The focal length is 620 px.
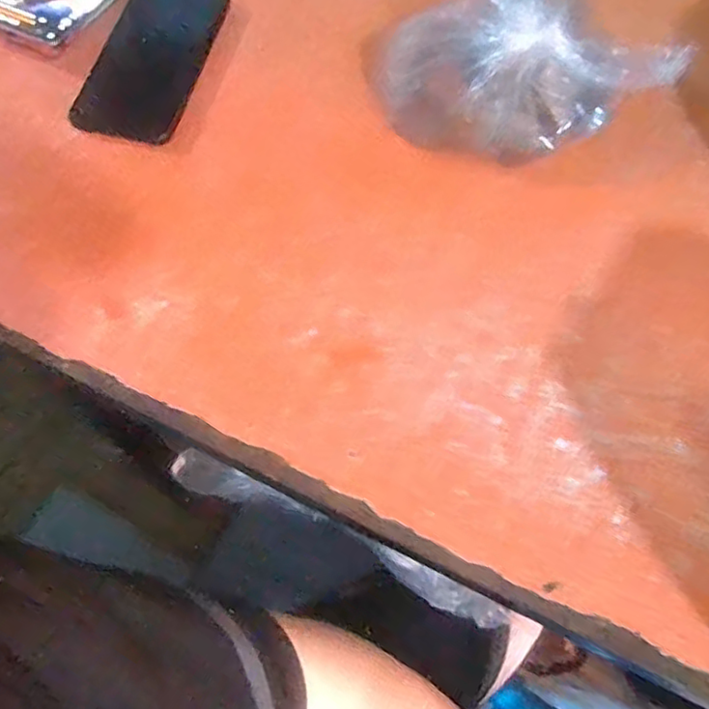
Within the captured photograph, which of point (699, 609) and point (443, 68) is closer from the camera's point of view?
point (699, 609)

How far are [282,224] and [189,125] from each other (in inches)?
4.28

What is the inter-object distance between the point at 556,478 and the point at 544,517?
0.025m

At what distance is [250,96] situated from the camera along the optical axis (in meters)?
0.468

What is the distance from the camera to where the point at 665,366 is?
1.309ft

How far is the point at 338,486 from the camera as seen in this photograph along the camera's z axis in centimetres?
35.6

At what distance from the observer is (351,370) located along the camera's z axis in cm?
38.6

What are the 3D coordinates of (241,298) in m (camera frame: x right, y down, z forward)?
(-0.075, -0.037, 0.404)

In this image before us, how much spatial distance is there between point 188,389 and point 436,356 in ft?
0.510

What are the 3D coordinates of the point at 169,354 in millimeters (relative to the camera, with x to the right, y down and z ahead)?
(-117, 0, 383)

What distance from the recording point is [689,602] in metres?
0.344

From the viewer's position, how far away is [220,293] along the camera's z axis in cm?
40.5

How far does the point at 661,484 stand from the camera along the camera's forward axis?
368 millimetres

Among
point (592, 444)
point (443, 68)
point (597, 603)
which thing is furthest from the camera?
point (443, 68)

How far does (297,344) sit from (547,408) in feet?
0.521

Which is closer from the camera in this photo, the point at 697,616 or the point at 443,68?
the point at 697,616

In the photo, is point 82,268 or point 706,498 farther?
point 82,268

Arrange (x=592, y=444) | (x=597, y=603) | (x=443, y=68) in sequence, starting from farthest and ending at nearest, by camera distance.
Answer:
(x=443, y=68)
(x=592, y=444)
(x=597, y=603)

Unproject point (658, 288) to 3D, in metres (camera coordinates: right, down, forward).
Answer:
(0.198, -0.043, 0.420)

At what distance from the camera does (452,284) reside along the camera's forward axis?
42.2 cm

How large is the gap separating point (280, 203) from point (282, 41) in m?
0.158

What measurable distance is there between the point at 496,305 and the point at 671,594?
19.3 centimetres

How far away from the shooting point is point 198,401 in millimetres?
373
